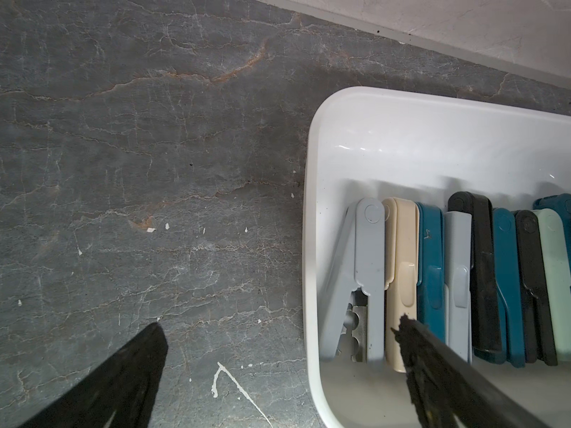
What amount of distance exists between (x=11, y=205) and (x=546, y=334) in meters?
0.502

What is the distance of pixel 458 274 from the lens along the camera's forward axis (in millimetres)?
223

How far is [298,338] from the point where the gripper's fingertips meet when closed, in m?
0.144

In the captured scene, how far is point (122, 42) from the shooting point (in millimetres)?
244

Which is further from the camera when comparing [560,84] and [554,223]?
[560,84]

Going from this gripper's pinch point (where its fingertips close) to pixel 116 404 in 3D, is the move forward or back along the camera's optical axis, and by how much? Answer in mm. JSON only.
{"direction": "back", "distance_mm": 26}

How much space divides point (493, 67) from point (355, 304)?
365 millimetres

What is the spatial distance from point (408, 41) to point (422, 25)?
3.8 cm

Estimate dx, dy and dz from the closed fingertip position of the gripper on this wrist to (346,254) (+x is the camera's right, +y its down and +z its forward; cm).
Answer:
(5.5, -1.4, 11.9)

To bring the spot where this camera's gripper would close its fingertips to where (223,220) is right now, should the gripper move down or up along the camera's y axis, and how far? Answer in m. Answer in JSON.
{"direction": "up", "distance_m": 0.041}

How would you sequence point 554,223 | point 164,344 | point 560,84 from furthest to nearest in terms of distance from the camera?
point 560,84 > point 554,223 > point 164,344

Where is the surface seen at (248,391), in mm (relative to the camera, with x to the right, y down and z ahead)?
(-32, 144, 213)

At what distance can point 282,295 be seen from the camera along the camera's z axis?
231 mm

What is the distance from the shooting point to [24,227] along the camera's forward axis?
0.204 metres

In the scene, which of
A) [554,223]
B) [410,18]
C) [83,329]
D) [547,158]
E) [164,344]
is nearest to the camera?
[164,344]

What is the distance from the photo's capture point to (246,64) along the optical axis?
26.3cm

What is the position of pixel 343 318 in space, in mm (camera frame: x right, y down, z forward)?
(49, 83, 207)

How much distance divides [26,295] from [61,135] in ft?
0.437

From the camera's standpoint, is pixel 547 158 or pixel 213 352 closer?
pixel 213 352

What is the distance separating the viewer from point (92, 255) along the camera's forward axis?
209mm

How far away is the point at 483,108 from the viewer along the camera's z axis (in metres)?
0.216

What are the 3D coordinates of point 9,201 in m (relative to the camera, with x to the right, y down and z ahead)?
(-0.239, -0.010, 0.205)

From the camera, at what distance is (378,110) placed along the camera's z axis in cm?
21.3

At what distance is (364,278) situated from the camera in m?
0.214

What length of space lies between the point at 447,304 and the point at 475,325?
0.031m

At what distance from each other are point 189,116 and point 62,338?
21.1cm

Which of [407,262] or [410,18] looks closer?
[407,262]
